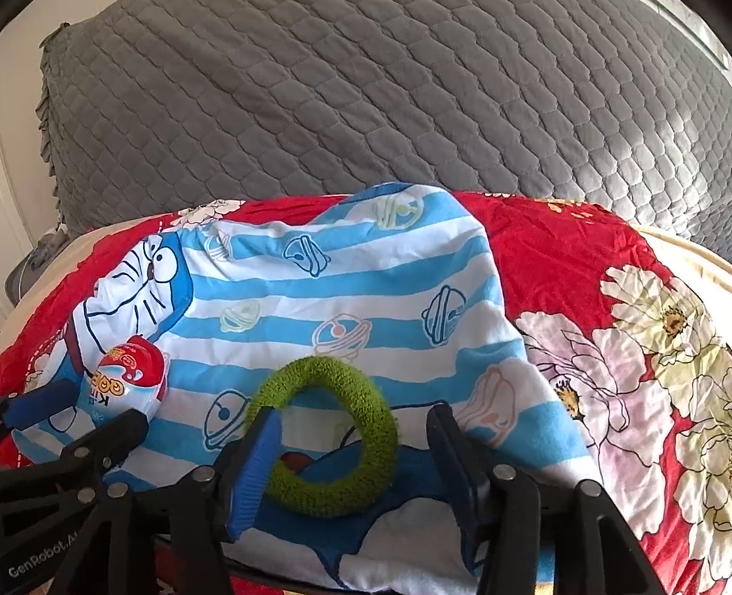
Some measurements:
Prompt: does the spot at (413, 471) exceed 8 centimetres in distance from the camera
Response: Yes

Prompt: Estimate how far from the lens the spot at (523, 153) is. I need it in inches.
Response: 15.4 inches

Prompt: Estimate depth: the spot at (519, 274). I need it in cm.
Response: 22.7 centimetres

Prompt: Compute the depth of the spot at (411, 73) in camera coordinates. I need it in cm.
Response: 35.0 centimetres

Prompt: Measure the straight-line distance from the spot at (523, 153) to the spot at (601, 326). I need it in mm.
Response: 327 millimetres

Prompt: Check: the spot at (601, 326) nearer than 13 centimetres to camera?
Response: No

